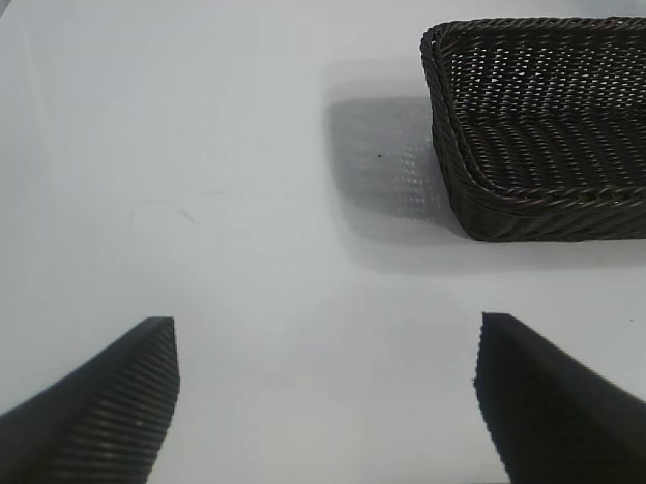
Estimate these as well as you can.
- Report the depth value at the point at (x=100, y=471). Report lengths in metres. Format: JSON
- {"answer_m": 0.085}
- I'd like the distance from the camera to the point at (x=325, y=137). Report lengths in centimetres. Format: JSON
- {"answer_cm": 50.3}
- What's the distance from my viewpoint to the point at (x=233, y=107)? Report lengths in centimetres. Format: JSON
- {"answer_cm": 52.3}
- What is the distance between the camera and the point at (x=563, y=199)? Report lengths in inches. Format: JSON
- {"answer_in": 13.5}
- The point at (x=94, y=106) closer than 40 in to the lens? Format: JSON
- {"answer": true}
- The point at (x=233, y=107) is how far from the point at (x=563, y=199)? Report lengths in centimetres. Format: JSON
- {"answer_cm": 32.0}
